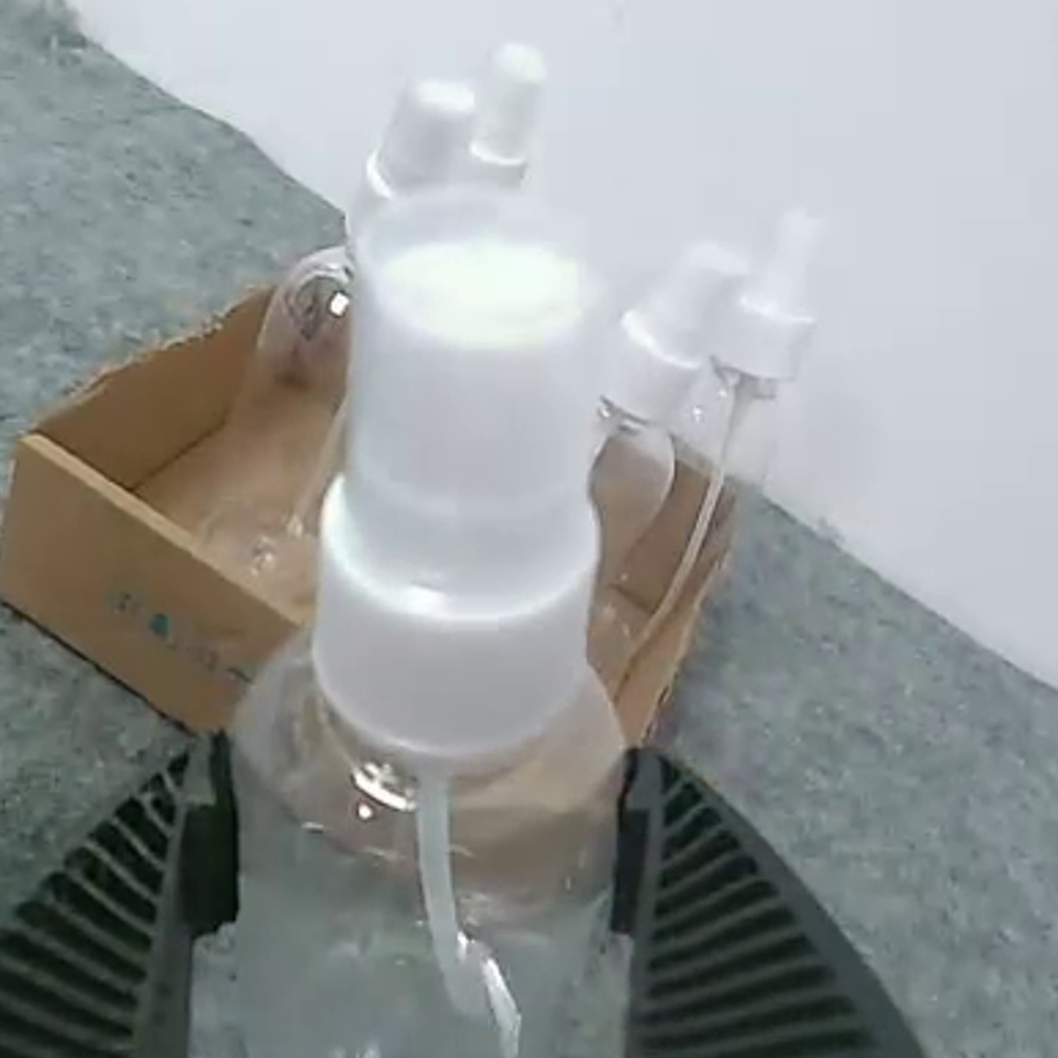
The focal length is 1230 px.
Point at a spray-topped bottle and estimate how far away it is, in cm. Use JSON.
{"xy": [724, 423], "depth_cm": 32.8}
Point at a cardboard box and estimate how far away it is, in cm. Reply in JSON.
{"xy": [91, 568], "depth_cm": 28.7}
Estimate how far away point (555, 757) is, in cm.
11.9
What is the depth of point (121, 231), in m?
0.459
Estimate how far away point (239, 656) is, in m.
0.283
